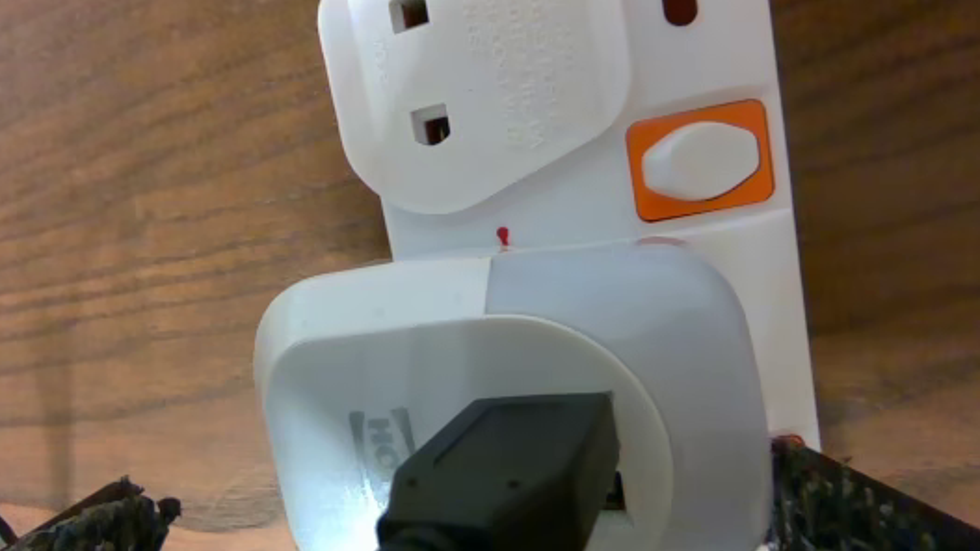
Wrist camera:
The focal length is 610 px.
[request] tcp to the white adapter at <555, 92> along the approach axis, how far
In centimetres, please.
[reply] Approximately 2.3 centimetres
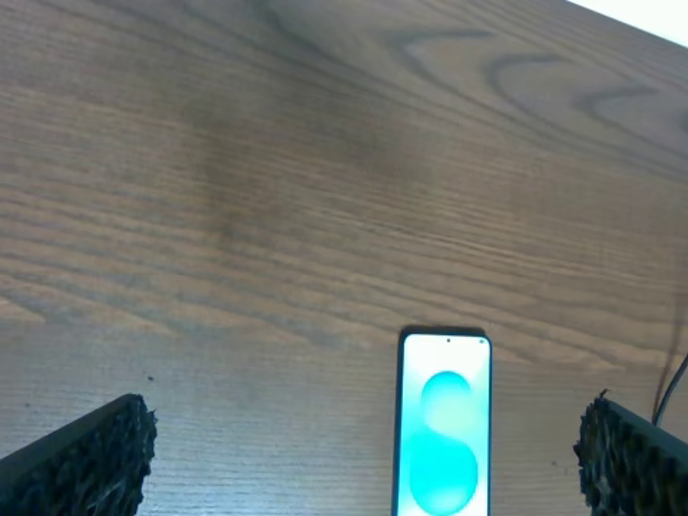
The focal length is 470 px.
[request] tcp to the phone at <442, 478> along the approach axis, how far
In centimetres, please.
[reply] Approximately 16.2 centimetres
